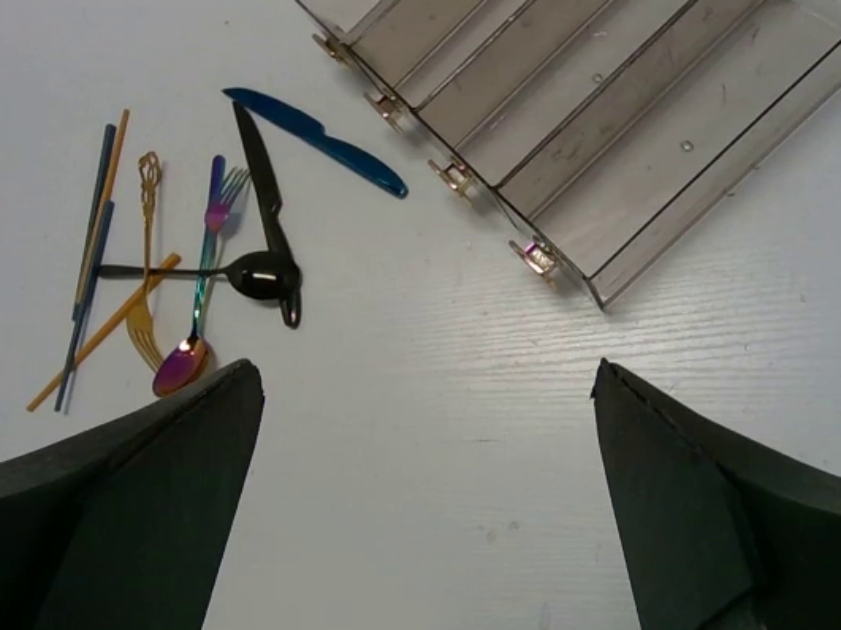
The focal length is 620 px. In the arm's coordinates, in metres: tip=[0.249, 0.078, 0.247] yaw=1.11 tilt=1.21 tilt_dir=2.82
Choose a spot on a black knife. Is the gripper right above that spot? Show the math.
Black knife: pixel (260, 170)
Going straight down, the gripper lands at: (585, 448)
Error right in the image: about -0.245 m
Error up in the image: about 0.223 m
Image right, in the arm's axes = (cos(yaw), sin(yaw)) = (cos(1.11), sin(1.11)) = (0.445, 0.896)
Image up, in the arm's axes = (-sin(yaw), cos(yaw)) = (-0.896, 0.445)
Move = error right * image right + error up * image up = -0.245 * (0.445, 0.896) + 0.223 * (-0.896, 0.445) = (-0.309, -0.120) m
Target = tip + move = (0.249, 0.078) + (-0.309, -0.120) = (-0.060, -0.042) m
Length of the move = sqrt((-0.309)^2 + (-0.120)^2) = 0.331 m
Lined up (within 0.02 m)? 0.331 >= 0.02, so no
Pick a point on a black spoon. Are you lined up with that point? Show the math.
Black spoon: pixel (265, 274)
Going straight down, the gripper lands at: (585, 448)
Error right in the image: about -0.222 m
Error up in the image: about 0.129 m
Image right, in the arm's axes = (cos(yaw), sin(yaw)) = (cos(1.11), sin(1.11)) = (0.445, 0.896)
Image up, in the arm's axes = (-sin(yaw), cos(yaw)) = (-0.896, 0.445)
Move = error right * image right + error up * image up = -0.222 * (0.445, 0.896) + 0.129 * (-0.896, 0.445) = (-0.214, -0.142) m
Target = tip + move = (0.249, 0.078) + (-0.214, -0.142) = (0.035, -0.064) m
Length of the move = sqrt((-0.214)^2 + (-0.142)^2) = 0.257 m
Lined up (within 0.02 m)? 0.257 >= 0.02, so no
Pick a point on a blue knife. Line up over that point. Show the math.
Blue knife: pixel (285, 116)
Going straight down, the gripper lands at: (585, 448)
Error right in the image: about -0.225 m
Error up in the image: about 0.269 m
Image right, in the arm's axes = (cos(yaw), sin(yaw)) = (cos(1.11), sin(1.11)) = (0.445, 0.896)
Image up, in the arm's axes = (-sin(yaw), cos(yaw)) = (-0.896, 0.445)
Move = error right * image right + error up * image up = -0.225 * (0.445, 0.896) + 0.269 * (-0.896, 0.445) = (-0.341, -0.082) m
Target = tip + move = (0.249, 0.078) + (-0.341, -0.082) = (-0.092, -0.004) m
Length of the move = sqrt((-0.341)^2 + (-0.082)^2) = 0.351 m
Lined up to begin with (within 0.02 m)? 0.351 >= 0.02, so no
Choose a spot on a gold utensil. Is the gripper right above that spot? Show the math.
Gold utensil: pixel (138, 322)
Going straight down, the gripper lands at: (585, 448)
Error right in the image: about -0.355 m
Error up in the image: about 0.108 m
Image right, in the arm's axes = (cos(yaw), sin(yaw)) = (cos(1.11), sin(1.11)) = (0.445, 0.896)
Image up, in the arm's axes = (-sin(yaw), cos(yaw)) = (-0.896, 0.445)
Move = error right * image right + error up * image up = -0.355 * (0.445, 0.896) + 0.108 * (-0.896, 0.445) = (-0.255, -0.270) m
Target = tip + move = (0.249, 0.078) + (-0.255, -0.270) = (-0.006, -0.192) m
Length of the move = sqrt((-0.255)^2 + (-0.270)^2) = 0.371 m
Lined up (within 0.02 m)? 0.371 >= 0.02, so no
